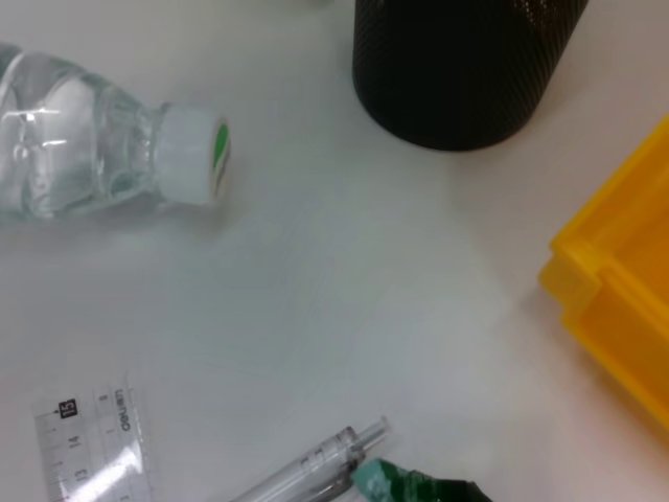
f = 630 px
Input: Roughly how far is the spot at pixel <443, 32> from the spot at pixel <391, 206> in the actual scene? (Unit: millimetres) Roughly is fine. Leave out the unit.
Output: 65
Input: closer to camera: the spot at pixel <391, 206> or the spot at pixel <443, 32>?
Output: spot at pixel <443, 32>
Input: From where this photo was taken, how far away is the spot at pixel <8, 452>? (Unit: millimetres) Roughly is fine. Leave out the unit.
Output: 202
Input: How far off is the spot at pixel <145, 377> from whoever took this picture? (Unit: millimetres) Roughly is fine. Leave out the unit.
Output: 213
